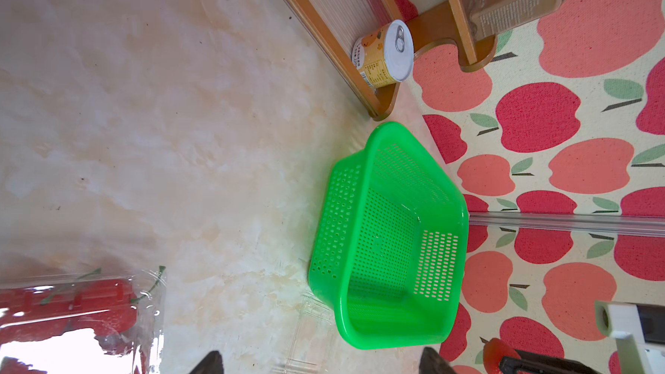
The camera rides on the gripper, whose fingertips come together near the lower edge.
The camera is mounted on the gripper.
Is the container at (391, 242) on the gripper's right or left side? Right
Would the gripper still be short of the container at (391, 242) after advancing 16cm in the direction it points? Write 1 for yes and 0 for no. 1
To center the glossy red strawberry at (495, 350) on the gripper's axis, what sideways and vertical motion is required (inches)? 8.0in right, 6.6in down
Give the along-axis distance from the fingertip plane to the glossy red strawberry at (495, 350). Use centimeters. 13.1cm
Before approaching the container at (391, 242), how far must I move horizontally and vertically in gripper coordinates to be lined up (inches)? 5.7in right, 6.9in down
